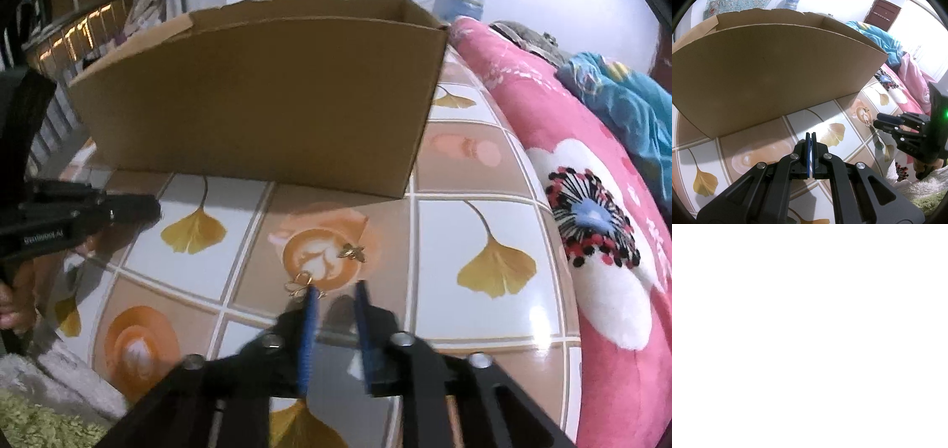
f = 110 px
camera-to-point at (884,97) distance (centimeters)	24
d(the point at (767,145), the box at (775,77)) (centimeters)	8
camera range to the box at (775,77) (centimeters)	7
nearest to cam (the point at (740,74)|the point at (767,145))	point at (740,74)
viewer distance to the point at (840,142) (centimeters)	14
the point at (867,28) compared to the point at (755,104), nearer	point at (755,104)
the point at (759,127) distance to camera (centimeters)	12
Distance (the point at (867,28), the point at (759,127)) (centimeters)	95
